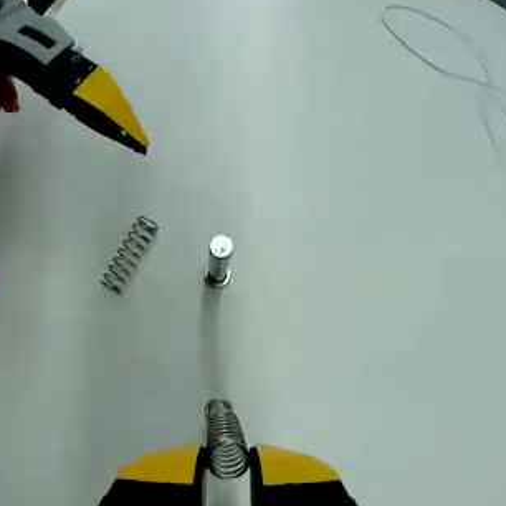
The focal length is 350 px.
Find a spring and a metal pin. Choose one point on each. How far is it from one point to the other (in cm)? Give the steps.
Spring: pixel (118, 275), depth: about 22.1 cm
Metal pin: pixel (220, 247), depth: about 16.9 cm
Offset in the image plane: about 7.0 cm
Depth offset = 22.1 - 16.9 = 5.2 cm
Distance = sqrt(offset in the image plane^2 + depth offset^2) = sqrt(7.0^2 + 5.2^2) = 8.7 cm
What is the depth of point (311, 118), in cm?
26.2
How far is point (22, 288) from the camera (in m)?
0.215
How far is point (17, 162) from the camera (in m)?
0.237
